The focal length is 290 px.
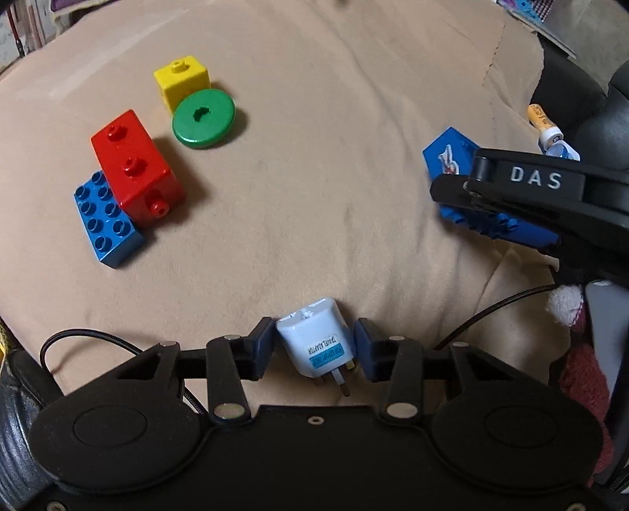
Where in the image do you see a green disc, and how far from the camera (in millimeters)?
[203, 118], 192 millimeters

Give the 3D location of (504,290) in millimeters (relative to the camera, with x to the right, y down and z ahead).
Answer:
(151, 27, 200)

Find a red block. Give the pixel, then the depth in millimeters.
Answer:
[136, 169], 141 millimeters

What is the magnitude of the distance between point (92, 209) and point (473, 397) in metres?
0.21

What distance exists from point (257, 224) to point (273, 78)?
153 millimetres

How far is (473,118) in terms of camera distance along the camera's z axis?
28.9cm

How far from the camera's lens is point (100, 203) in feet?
0.50

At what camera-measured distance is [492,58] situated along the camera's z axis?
376mm

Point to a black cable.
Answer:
(491, 309)

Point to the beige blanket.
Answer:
(315, 177)

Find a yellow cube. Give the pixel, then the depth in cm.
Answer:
(181, 81), 17.4 cm

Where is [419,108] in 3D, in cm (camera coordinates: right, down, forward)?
(10.4, -14.9, 25.7)

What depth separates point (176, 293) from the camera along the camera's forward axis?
0.16 m

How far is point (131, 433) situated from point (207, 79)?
23.1 centimetres

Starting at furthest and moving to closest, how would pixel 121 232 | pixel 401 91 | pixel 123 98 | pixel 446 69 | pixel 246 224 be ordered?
pixel 446 69
pixel 401 91
pixel 123 98
pixel 246 224
pixel 121 232

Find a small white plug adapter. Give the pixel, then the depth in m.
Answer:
(315,338), 0.132 m

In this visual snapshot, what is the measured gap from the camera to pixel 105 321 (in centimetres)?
14.6

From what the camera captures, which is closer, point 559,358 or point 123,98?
point 559,358

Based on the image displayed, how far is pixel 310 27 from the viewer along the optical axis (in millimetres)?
288

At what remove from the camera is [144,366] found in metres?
0.08

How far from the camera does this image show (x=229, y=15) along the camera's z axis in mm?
298

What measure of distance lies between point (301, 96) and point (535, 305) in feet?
0.91

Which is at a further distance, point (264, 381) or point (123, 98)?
point (123, 98)
